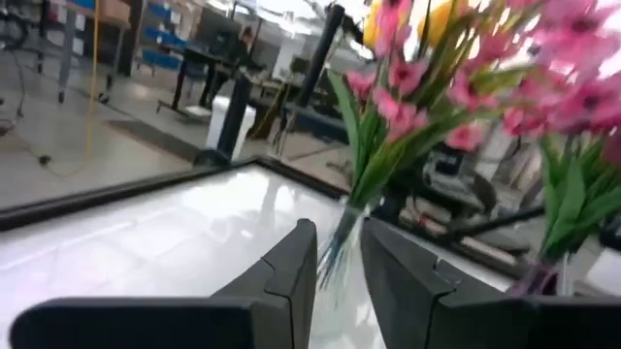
Guess how far the spot at pixel (370, 119) is from the lens. Use centimetres. Round it. Just the number.
28
Report the point-to-point distance between the spot at pixel (370, 119) and the spot at pixel (84, 150). Use centimetres. Round it. Just the number.
312
What's the camera depth reading for the spot at pixel (555, 197)? Use centimetres. Round it. Just the number.
36
I need to know which of the spot at pixel (84, 150) and the spot at pixel (454, 278) is farther from the camera.
spot at pixel (84, 150)
What depth would a depth sensor at the camera report for the spot at pixel (375, 255)? Use centimetres. Round it. Just the number.
9
What's the range from the camera to the spot at pixel (242, 284)? Use centimetres. Round it. Just the number.
6
Quick one: depth of the spot at pixel (487, 32)? Use centimetres. Round it. Just the number.
22
How far apart, point to point, are the spot at pixel (555, 197) and the spot at pixel (242, 284)? Use centimetres. Round it. Just the number.
41
